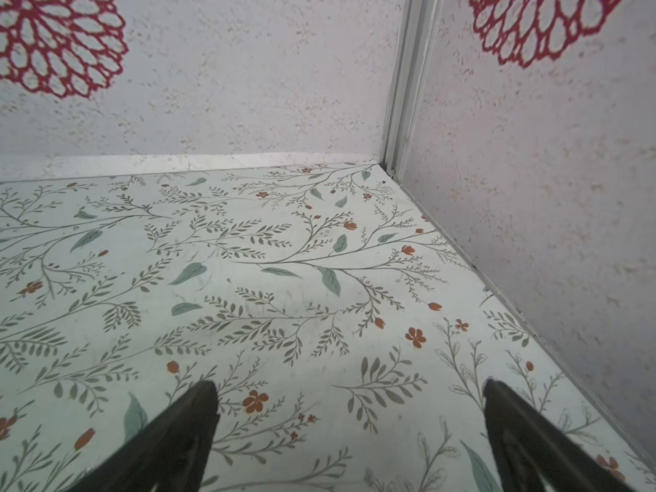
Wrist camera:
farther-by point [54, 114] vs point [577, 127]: 6.2 inches
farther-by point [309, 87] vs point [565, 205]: 7.5 inches
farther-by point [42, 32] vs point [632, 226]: 5.6 inches
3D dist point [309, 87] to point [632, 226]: 16.4 inches
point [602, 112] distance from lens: 8.2 inches
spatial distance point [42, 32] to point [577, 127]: 22.4 inches
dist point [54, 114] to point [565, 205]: 23.7 inches
